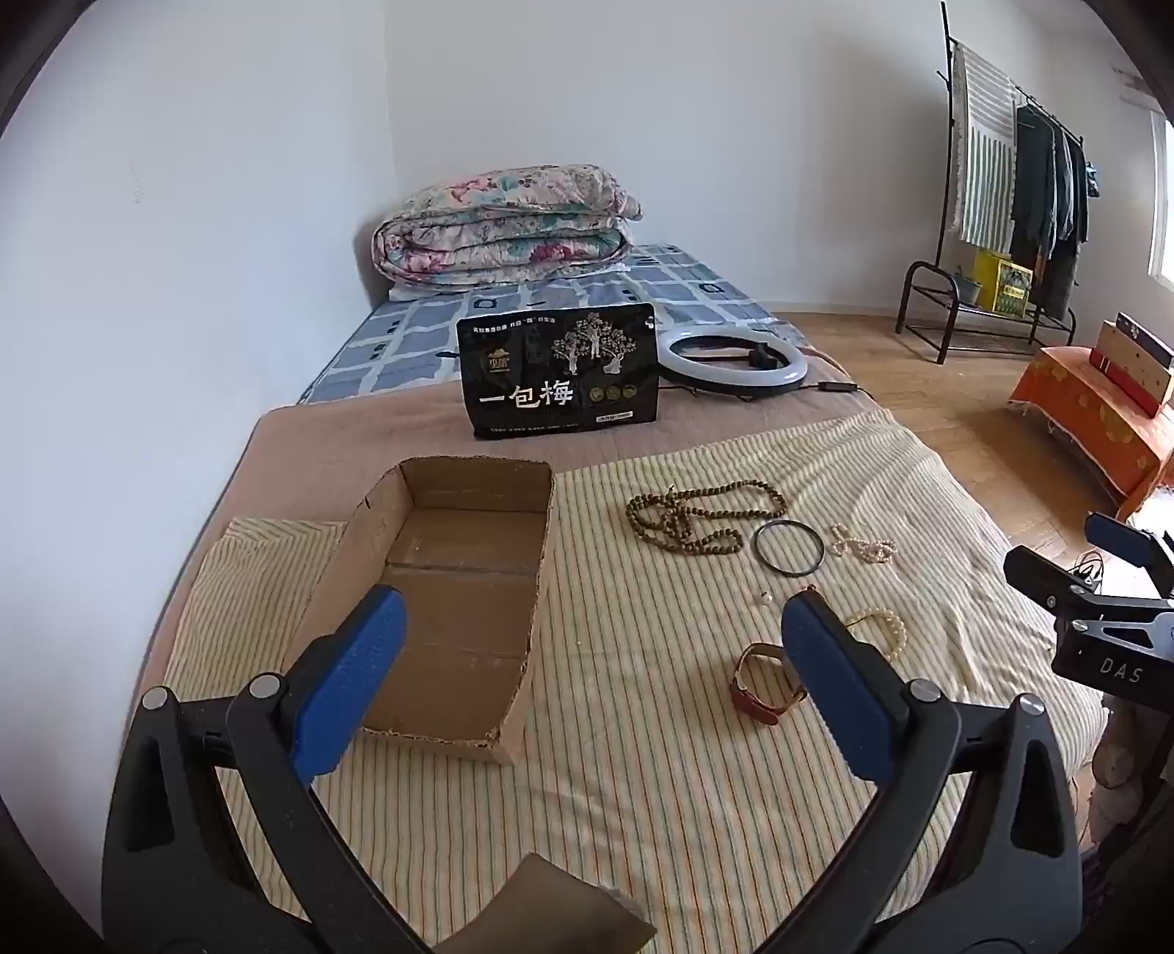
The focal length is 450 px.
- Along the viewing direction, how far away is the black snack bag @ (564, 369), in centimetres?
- Depth: 52.9 cm.
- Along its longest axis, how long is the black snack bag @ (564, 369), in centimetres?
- I'd put the black snack bag @ (564, 369) at 23.4 cm.
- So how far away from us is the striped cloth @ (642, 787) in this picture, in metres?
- Close to 0.236 m.
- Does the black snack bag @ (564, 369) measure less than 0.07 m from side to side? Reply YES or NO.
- NO
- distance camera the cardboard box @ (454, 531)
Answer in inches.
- I'd say 16.6 in.
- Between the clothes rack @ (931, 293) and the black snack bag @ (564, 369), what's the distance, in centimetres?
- Roughly 197.5 cm.
